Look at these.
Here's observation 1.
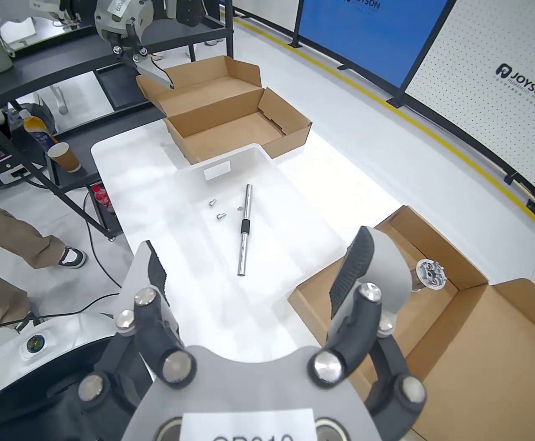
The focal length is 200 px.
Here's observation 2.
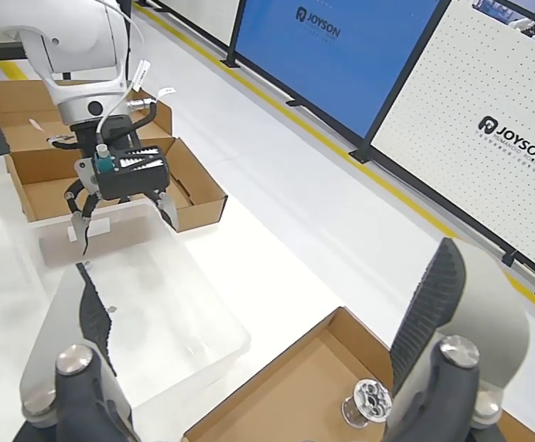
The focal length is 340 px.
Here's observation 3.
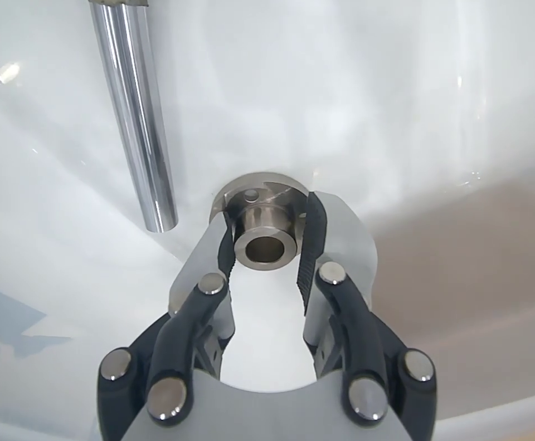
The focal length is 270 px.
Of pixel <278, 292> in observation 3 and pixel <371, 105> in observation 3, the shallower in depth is pixel <371, 105> in observation 3.
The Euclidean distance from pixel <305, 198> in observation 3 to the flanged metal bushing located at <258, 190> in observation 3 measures 0.9 inches.
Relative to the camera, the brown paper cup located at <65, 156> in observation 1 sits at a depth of 26.7 inches.
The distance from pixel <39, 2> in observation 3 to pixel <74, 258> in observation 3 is 5.5 inches.
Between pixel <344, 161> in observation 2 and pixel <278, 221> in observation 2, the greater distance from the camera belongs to pixel <344, 161> in observation 2.
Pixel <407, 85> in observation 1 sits 55.6 inches from the camera.
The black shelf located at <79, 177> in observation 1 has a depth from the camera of 28.4 inches.
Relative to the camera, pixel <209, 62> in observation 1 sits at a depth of 25.5 inches.
